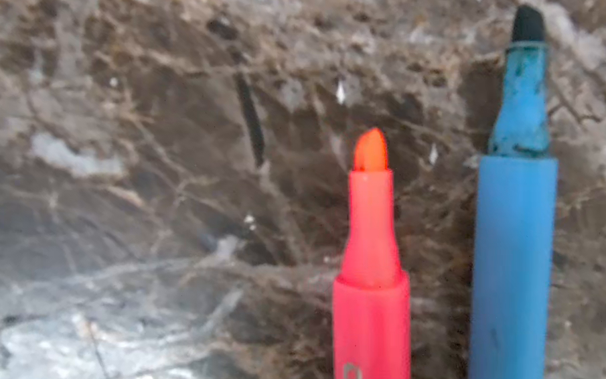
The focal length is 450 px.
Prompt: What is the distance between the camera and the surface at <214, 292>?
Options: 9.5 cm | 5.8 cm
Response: 9.5 cm

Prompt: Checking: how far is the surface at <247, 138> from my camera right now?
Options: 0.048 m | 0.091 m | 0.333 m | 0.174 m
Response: 0.091 m

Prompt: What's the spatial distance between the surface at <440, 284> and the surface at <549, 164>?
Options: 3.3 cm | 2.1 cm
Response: 3.3 cm

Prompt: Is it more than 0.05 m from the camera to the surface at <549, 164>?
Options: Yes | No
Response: Yes

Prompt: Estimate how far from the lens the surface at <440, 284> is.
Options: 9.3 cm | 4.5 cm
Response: 9.3 cm

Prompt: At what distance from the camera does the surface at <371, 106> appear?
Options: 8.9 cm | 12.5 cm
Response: 8.9 cm

